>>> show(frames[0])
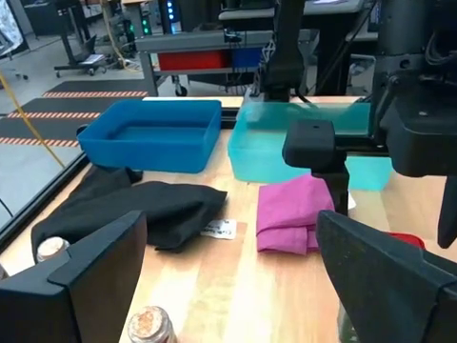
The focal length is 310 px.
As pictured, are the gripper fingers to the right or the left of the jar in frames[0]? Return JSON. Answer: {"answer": "right"}
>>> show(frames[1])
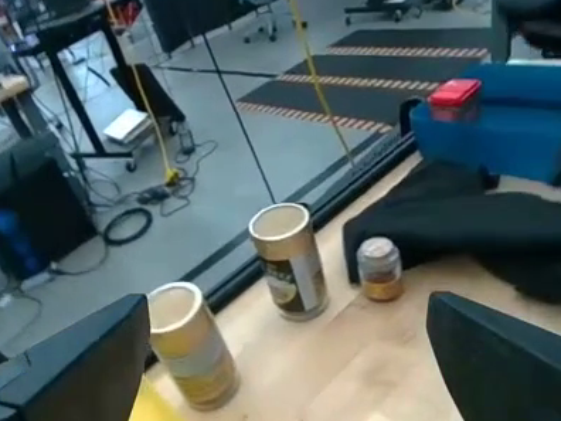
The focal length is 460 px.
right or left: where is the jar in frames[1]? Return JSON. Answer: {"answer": "right"}
